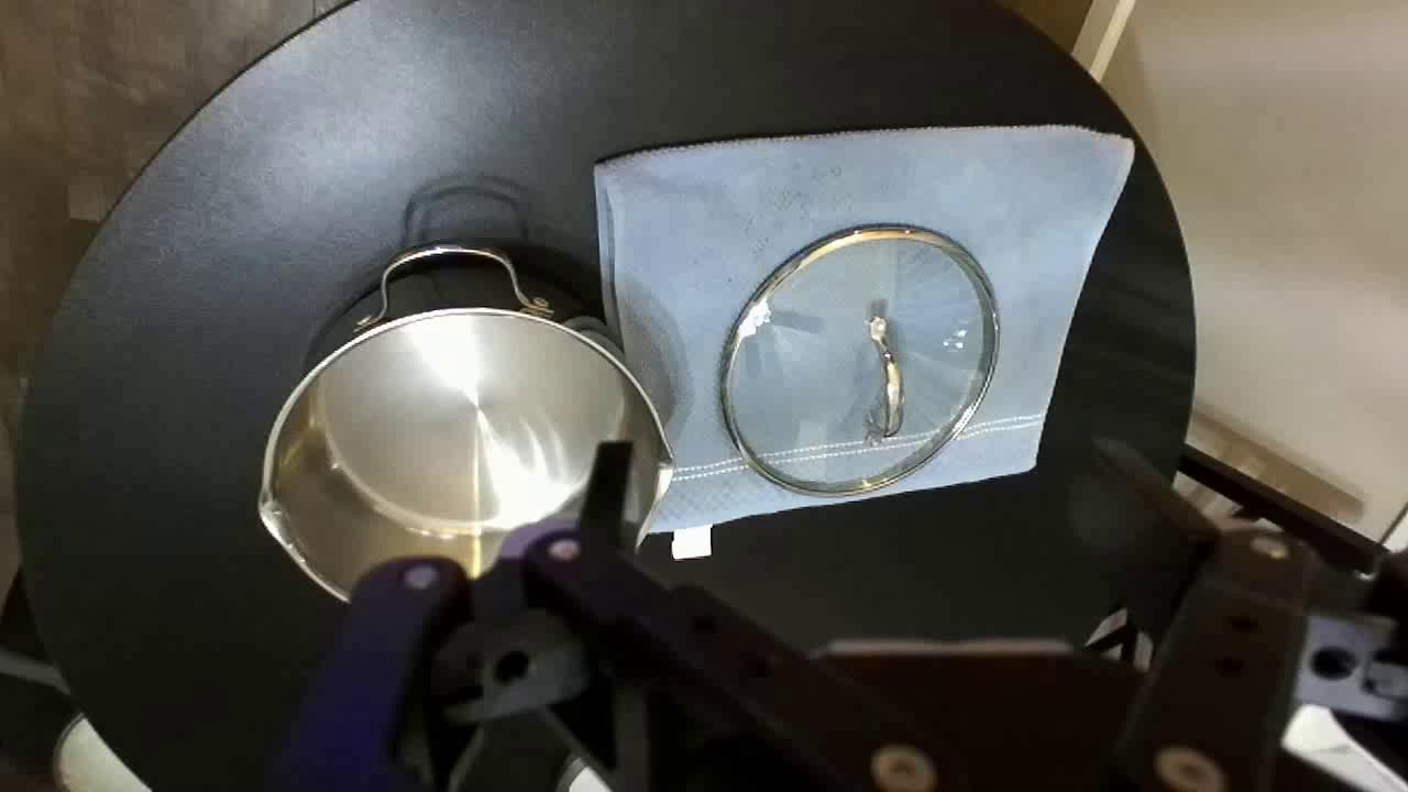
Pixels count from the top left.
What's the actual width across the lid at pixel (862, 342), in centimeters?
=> 25.3 cm
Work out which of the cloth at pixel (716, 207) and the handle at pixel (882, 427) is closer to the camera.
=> The cloth
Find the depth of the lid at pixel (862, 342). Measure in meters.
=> 0.680 m
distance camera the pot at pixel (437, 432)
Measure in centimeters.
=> 62.3 cm
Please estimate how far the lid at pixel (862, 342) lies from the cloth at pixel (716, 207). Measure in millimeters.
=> 178 mm
